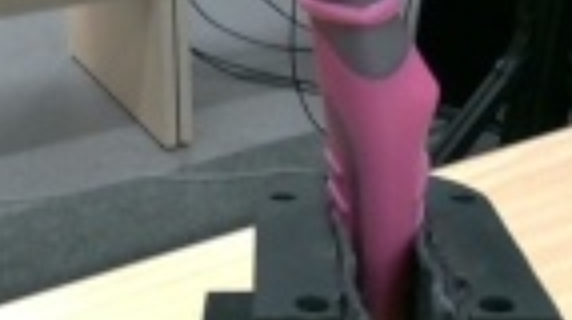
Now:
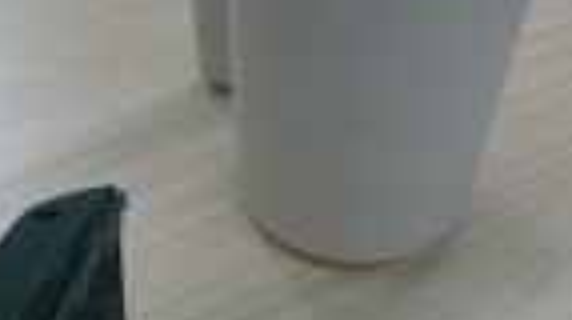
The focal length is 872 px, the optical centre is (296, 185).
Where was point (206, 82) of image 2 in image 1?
out of view
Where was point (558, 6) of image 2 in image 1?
out of view
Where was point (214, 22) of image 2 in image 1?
out of view
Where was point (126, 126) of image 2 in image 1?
out of view
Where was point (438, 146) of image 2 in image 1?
out of view
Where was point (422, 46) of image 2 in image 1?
out of view
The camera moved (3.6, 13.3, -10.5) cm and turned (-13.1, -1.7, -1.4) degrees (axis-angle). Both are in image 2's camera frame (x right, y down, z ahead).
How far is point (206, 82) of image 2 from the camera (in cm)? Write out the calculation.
Same point in image 1: out of view, so can't triangulate
Depth by eye ≈ 29.8 cm
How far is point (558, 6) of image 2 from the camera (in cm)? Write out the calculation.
Same point in image 1: out of view, so can't triangulate
Depth by eye ≈ 34.5 cm
